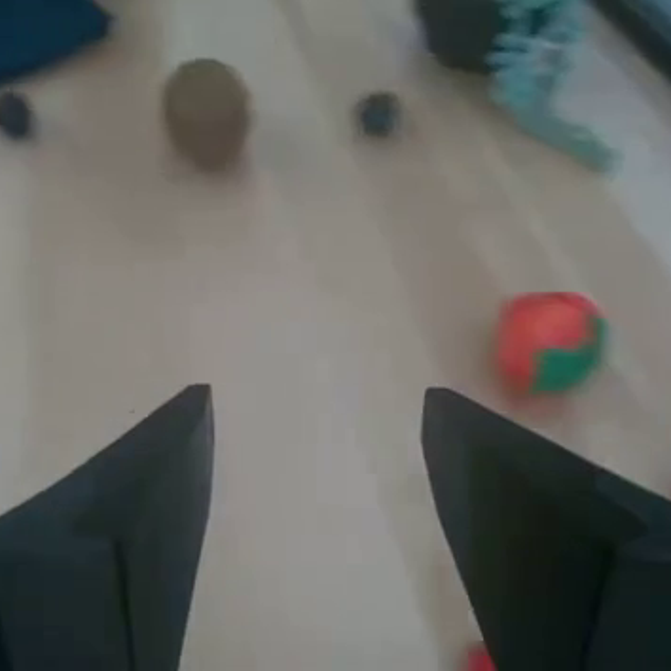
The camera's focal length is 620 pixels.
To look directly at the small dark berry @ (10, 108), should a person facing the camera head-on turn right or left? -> right
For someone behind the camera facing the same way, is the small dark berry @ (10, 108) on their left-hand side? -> yes
